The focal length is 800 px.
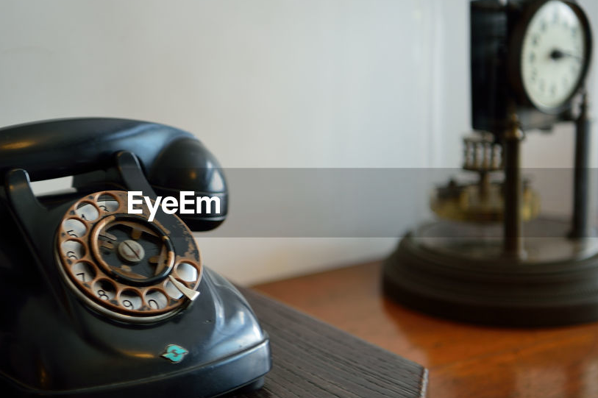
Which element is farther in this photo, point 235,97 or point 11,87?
point 235,97

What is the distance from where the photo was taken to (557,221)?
111 centimetres

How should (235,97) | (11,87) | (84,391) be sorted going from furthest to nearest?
(235,97), (11,87), (84,391)

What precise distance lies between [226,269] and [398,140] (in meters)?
0.31

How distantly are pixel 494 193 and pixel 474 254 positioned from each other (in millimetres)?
89

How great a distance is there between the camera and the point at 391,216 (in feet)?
3.86

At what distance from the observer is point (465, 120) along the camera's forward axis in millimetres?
1083

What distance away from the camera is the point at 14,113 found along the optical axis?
834mm

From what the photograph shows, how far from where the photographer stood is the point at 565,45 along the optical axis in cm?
94

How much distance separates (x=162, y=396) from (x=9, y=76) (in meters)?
0.47

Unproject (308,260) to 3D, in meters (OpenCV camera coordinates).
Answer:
(0.01, 0.09, 1.11)

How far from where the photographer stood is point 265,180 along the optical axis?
1035 mm

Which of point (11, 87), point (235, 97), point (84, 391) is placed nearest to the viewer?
point (84, 391)

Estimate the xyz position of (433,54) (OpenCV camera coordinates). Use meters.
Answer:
(0.18, -0.19, 1.07)

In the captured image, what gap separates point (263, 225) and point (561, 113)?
39 centimetres

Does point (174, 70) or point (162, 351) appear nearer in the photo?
point (162, 351)

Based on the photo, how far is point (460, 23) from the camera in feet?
3.41

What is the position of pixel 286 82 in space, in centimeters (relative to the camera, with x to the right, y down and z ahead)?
(-2, -15, 102)

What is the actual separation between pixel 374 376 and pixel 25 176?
11.5 inches

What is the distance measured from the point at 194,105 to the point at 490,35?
350mm

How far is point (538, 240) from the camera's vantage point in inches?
40.8

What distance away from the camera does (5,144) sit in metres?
0.57

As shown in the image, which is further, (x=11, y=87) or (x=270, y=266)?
(x=270, y=266)
